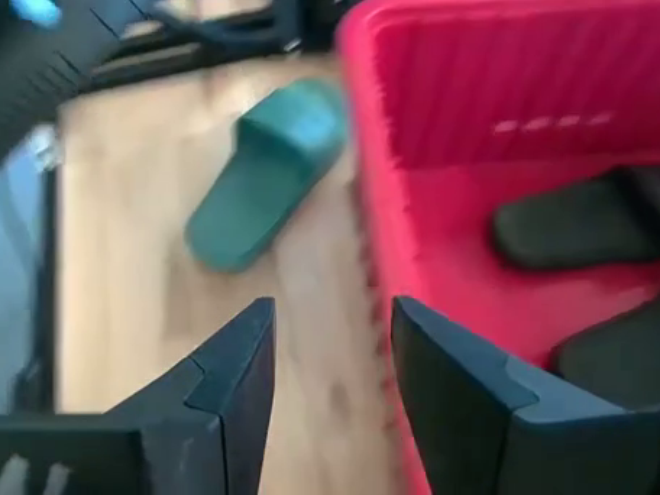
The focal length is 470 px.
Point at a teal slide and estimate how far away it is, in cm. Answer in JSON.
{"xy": [291, 130], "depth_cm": 48.7}
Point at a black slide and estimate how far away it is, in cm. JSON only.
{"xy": [657, 212], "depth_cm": 45.1}
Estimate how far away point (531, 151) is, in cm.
50.3
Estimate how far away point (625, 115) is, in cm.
45.8
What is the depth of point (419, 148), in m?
0.477
